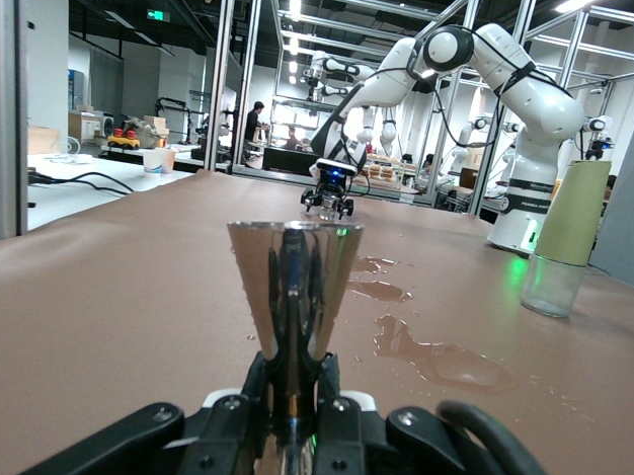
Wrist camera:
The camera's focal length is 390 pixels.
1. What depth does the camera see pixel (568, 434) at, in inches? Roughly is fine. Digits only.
12
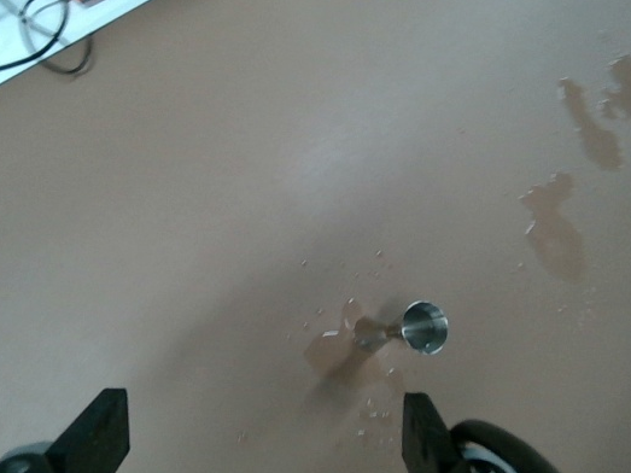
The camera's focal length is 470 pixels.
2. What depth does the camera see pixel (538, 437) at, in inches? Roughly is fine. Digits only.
23
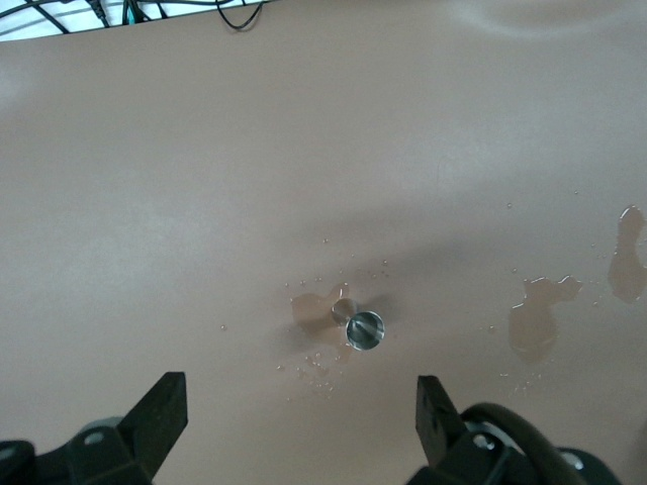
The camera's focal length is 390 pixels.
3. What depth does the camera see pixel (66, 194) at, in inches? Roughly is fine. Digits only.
20
